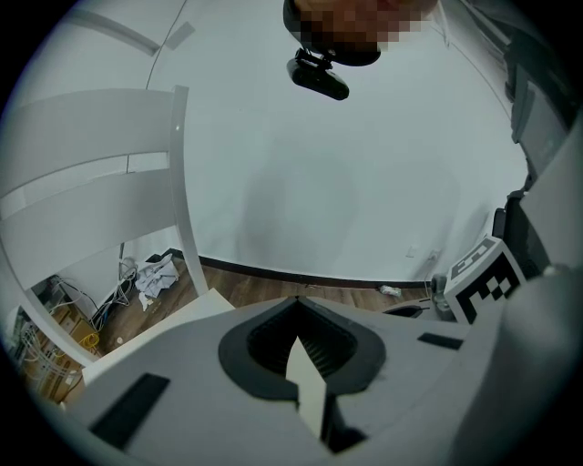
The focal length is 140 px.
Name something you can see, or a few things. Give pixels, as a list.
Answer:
- white slat-backed wooden chair [91, 186]

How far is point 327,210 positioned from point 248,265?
0.587 meters

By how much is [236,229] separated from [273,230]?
0.698 ft

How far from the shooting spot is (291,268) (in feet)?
2.769

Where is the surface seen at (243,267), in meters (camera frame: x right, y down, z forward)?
(-0.321, 0.226, 0.845)

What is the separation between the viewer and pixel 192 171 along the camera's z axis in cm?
59.0

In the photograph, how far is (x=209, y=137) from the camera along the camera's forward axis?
52.1 cm

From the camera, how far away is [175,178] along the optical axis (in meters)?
0.171

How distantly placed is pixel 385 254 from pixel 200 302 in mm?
949

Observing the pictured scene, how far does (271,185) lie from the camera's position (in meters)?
0.625

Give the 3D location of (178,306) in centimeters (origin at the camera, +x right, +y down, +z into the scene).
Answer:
(-62.4, 40.2, 56.2)

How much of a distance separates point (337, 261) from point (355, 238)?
18.4 cm

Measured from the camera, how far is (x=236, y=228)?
28.83 inches

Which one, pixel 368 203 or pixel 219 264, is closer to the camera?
pixel 368 203

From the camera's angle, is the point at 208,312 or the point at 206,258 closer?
the point at 208,312

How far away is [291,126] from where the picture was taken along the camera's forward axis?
504 millimetres

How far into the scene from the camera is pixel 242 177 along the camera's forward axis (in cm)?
61.0

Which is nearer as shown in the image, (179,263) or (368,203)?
(368,203)
